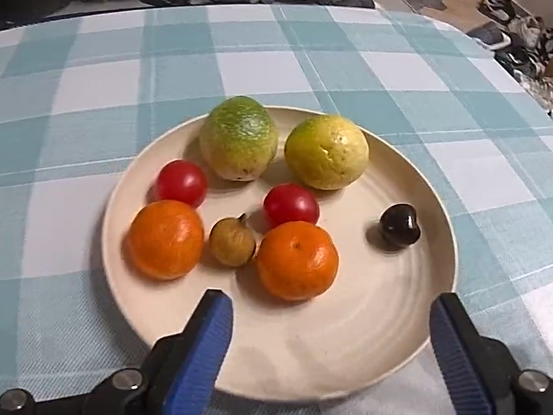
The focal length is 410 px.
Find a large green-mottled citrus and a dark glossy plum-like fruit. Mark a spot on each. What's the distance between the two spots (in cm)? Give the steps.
Large green-mottled citrus: pixel (238, 138), depth: about 23.2 cm
Dark glossy plum-like fruit: pixel (394, 226), depth: about 24.2 cm
Gap across the image: about 10.4 cm
Depth gap = 24.2 - 23.2 = 1.0 cm
Total distance = sqrt(gap across the image^2 + depth gap^2) = sqrt(10.4^2 + 1.0^2) = 10.4 cm
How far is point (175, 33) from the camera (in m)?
0.386
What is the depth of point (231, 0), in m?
1.431
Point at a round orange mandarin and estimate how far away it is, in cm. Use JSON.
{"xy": [166, 239], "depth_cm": 18.9}
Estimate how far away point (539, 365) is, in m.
0.216
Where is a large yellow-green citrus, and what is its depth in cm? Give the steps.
Pixel: (327, 151)
Opposite edges: (292, 172), (361, 132)
Apparent size = sqrt((361 - 292)^2 + (172 - 132)^2) = 80 px
Physical size: about 4.9 cm
Depth = focal length * physical size / apparent size = 410 * 4.9 / 80 = 25.1 cm
